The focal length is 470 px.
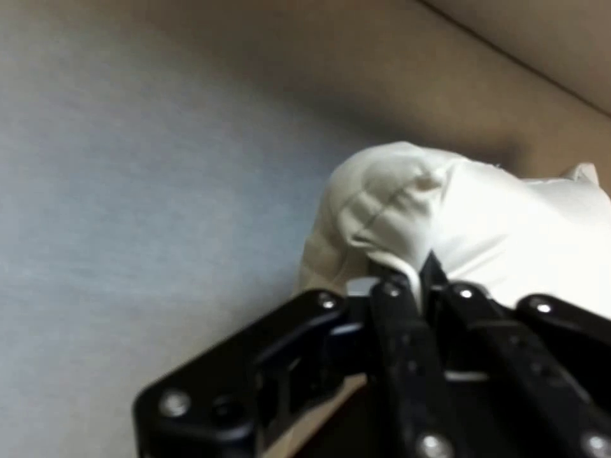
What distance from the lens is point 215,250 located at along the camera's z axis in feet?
1.128

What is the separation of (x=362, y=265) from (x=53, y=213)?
0.750 feet

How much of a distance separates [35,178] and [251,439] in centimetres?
27.0

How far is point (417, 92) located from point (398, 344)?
34.1cm

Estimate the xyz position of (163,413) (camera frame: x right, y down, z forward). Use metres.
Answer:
(-0.025, 0.033, 0.083)

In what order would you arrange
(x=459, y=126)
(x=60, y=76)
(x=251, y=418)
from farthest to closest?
(x=459, y=126)
(x=60, y=76)
(x=251, y=418)

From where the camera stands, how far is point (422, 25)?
39.5 centimetres

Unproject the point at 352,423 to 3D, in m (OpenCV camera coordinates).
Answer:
(0.008, 0.035, 0.084)

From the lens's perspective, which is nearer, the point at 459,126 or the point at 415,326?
the point at 415,326

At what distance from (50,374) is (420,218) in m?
0.279

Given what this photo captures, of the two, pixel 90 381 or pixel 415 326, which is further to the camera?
pixel 90 381

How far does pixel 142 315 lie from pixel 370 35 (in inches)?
10.96

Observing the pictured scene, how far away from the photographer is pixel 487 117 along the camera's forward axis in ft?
1.406

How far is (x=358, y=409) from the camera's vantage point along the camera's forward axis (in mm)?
88

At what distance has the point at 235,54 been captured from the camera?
339 mm

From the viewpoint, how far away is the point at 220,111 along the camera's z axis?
336 mm

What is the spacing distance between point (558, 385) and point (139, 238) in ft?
0.945

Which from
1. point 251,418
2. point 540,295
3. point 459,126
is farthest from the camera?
point 459,126

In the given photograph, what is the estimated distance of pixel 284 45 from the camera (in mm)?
352

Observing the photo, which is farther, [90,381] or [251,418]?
[90,381]

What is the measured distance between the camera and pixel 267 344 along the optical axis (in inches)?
4.06

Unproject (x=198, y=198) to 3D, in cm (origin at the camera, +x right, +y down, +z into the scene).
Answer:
(-7.7, -2.2, 33.6)

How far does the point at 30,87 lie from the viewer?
0.289 metres
